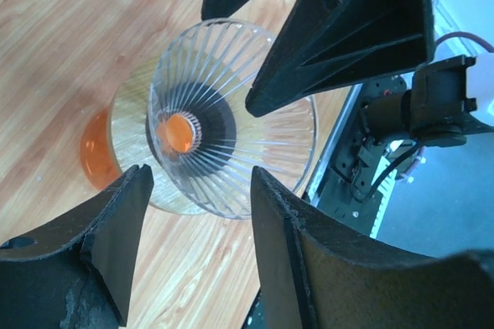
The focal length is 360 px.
how far left or right do the fingers have to go to be in line with the filter
Tell me briefly.
=> Around 0.9 cm to the right.
how much further forward from the gripper tips to the filter
Tell me briefly.
=> 6.0 cm.
